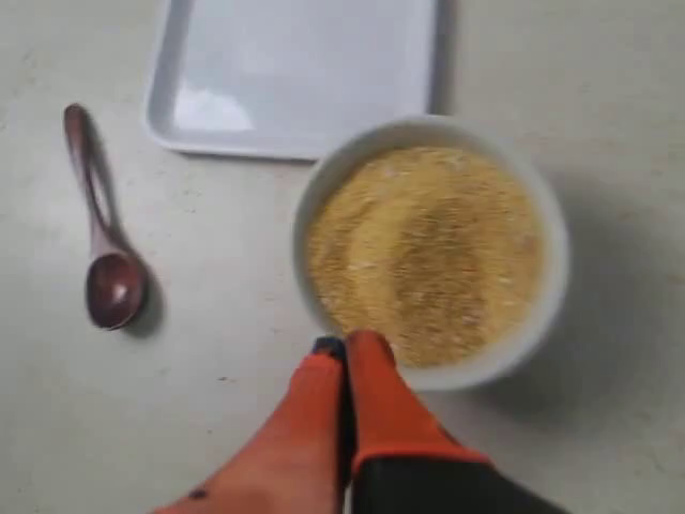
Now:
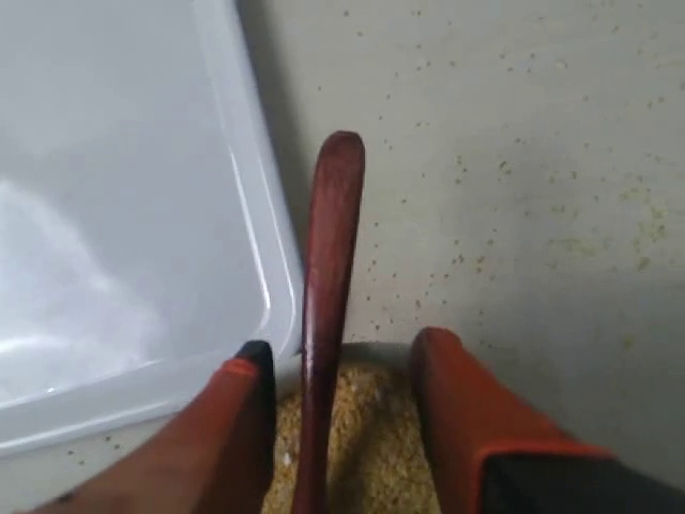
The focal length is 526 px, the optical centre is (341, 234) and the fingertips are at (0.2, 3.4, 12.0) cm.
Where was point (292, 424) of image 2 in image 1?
[406, 161]
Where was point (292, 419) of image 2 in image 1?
[407, 158]
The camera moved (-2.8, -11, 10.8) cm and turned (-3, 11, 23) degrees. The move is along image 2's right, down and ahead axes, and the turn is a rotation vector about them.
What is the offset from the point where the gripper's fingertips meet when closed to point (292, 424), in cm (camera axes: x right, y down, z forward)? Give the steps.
Match in image 1: (406, 161)
Lens distortion: small
With the camera's turn undone = (406, 161) rotated by (3, -11, -23) degrees = (268, 134)
Shift in y = 134 - 424 = -290 px
Pixels from centre = 134 - 234 = -100 px
Depth = (focal length × move down - pixels from centre × move ahead) / shift = (526 × (-11) - (-100) × 10.8) / (-290) = (-5786 - (-1080)) / (-290) = -4706 / (-290) = 16.2 cm
Right of the camera = (x - centre x) × depth / focal length = (292 - 341) × 16.2 / 526 = -1.5 cm
Down from the camera = (y - centre y) × depth / focal length = (424 - 234) × 16.2 / 526 = 5.9 cm
Offset = (right, down, depth) - fingertips = (-1.5, 5.9, 16.2) - (0.2, 3.4, 12.0) = (-1.7, 2.5, 4.2) cm
Would the fingertips close on that exact spot? no
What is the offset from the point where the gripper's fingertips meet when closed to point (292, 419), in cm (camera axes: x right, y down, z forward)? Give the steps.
Match in image 1: (407, 158)
Lens distortion: small
With the camera's turn undone = (407, 158) rotated by (3, -11, -23) degrees = (268, 130)
Shift in y = 130 - 419 = -289 px
Pixels from centre = 130 - 234 = -104 px
Depth = (focal length × move down - pixels from centre × move ahead) / shift = (526 × (-11) - (-104) × 10.8) / (-289) = (-5786 - (-1123.2)) / (-289) = -4662.8 / (-289) = 16.1 cm
Right of the camera = (x - centre x) × depth / focal length = (292 - 341) × 16.1 / 526 = -1.5 cm
Down from the camera = (y - centre y) × depth / focal length = (419 - 234) × 16.1 / 526 = 5.7 cm
Offset = (right, down, depth) - fingertips = (-1.5, 5.7, 16.1) - (0.2, 3.4, 12.0) = (-1.7, 2.3, 4.1) cm
Would the fingertips close on that exact spot? no
